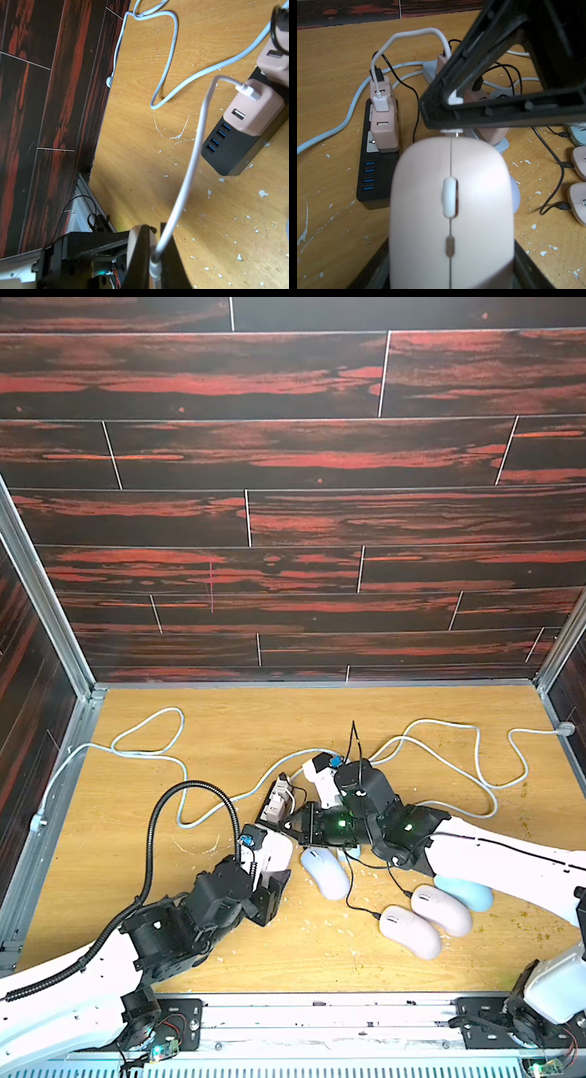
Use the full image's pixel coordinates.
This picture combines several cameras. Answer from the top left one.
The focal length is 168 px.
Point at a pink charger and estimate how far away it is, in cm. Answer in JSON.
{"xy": [254, 105], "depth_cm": 13.9}
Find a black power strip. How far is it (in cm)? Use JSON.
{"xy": [237, 149], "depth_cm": 18.5}
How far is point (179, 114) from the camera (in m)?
0.29
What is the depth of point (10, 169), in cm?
49.7
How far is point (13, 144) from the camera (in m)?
0.48
